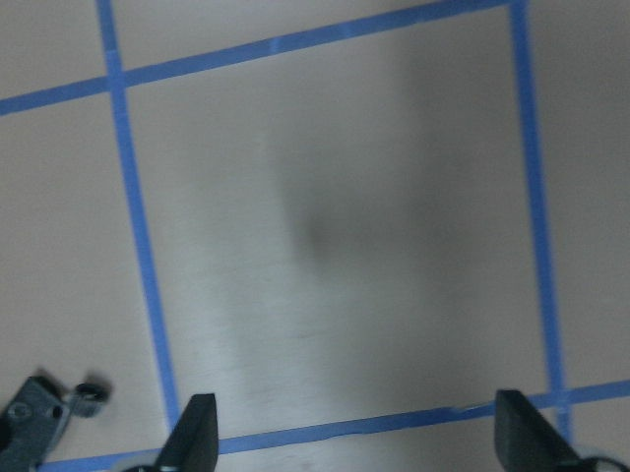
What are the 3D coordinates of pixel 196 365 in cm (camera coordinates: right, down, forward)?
(-8.6, 8.9, 31.2)

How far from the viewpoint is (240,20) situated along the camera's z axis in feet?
0.926

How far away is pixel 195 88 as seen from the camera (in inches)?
11.47

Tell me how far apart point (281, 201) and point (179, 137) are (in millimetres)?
77

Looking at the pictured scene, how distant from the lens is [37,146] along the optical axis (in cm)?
30.2

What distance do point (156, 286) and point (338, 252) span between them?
12.4 cm

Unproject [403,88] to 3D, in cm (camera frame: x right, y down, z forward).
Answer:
(4.9, -9.0, 28.3)

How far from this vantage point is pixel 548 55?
0.905 feet

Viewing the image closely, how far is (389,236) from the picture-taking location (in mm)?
295

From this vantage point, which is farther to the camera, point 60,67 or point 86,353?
point 86,353

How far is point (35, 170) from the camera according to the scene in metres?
0.304

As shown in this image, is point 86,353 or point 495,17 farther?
point 86,353

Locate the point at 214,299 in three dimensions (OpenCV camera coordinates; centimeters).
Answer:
(-7.2, 4.3, 30.6)

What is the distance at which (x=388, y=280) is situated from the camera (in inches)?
11.73

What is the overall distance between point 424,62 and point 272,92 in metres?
0.096

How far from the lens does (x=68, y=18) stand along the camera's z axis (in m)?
0.288

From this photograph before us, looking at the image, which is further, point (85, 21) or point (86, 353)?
point (86, 353)

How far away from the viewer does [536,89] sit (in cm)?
27.9

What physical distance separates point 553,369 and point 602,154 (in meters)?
0.139

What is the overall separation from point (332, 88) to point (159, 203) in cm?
13.3

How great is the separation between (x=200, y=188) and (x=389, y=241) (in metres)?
0.127
